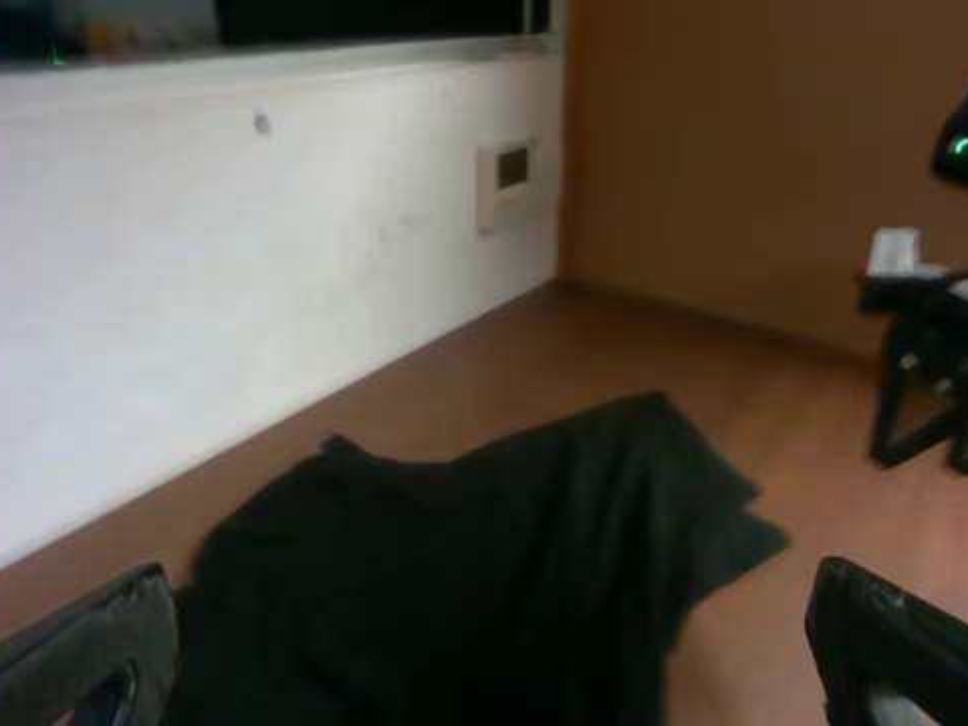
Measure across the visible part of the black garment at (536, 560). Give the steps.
True size ~ 48.3 cm
Edges: (200, 560), (761, 560)
Size in pixels = 761 - 200 = 561 px
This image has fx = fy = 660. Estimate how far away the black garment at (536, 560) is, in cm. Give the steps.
Depth = focal length * true size / size in pixels = 660 * 48.3 / 561 = 56.8 cm
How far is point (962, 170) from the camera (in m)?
0.36
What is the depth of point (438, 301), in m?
0.95
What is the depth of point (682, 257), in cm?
104.1
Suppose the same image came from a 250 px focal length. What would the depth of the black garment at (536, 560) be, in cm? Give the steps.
Depth = focal length * true size / size in pixels = 250 * 48.3 / 561 = 21.5 cm
